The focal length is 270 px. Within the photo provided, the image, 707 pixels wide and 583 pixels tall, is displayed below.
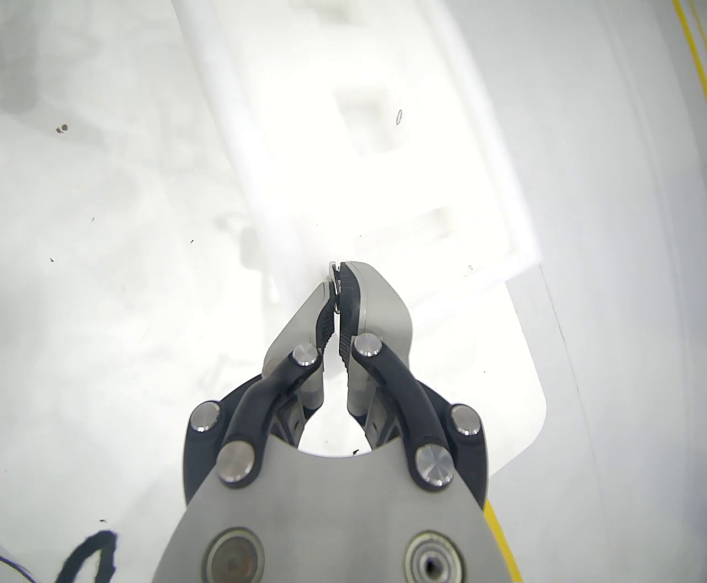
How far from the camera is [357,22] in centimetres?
20.3

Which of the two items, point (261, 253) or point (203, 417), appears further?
point (261, 253)

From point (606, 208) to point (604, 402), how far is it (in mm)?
946

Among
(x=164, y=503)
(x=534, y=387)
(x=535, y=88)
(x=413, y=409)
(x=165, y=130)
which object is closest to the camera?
(x=413, y=409)

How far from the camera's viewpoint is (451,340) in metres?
0.285

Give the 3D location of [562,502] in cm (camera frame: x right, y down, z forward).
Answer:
(114.8, 112.0, 121.8)

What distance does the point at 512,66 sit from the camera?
950 mm

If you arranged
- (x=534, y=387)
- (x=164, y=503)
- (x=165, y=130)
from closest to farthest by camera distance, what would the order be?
(x=165, y=130) → (x=164, y=503) → (x=534, y=387)

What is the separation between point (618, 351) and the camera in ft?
3.903

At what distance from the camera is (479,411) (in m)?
0.304

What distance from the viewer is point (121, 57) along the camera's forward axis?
0.635 ft

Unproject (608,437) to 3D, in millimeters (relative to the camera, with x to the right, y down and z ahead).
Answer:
(1413, 803, 1237)

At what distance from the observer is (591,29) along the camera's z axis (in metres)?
1.020

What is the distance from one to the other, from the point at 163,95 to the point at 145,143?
42mm

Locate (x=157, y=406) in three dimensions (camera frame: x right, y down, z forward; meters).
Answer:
(-0.160, 0.107, 0.227)

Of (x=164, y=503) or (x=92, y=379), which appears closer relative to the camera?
(x=92, y=379)

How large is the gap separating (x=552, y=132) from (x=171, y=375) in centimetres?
146.5

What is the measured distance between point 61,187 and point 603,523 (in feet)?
8.477

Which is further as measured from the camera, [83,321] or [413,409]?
[83,321]

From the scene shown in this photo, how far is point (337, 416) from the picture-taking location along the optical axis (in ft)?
0.868

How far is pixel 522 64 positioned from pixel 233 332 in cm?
143.2

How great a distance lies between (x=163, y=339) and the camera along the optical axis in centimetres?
22.3

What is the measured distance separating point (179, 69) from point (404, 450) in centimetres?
29.6
